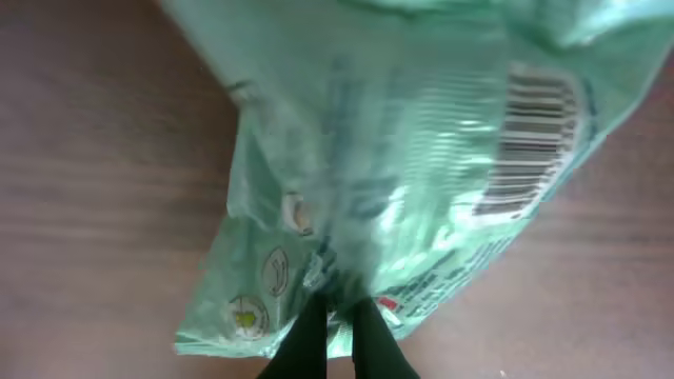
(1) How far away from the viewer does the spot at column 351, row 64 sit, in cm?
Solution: Somewhere near 6.5 cm.
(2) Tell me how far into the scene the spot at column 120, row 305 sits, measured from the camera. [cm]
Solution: I'd say 14.8 cm.
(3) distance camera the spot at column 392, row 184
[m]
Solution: 0.075 m.
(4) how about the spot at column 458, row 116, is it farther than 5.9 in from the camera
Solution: no
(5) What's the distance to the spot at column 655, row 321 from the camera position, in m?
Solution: Approximately 0.151 m.
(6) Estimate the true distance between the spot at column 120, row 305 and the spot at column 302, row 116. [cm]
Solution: Roughly 13.4 cm.
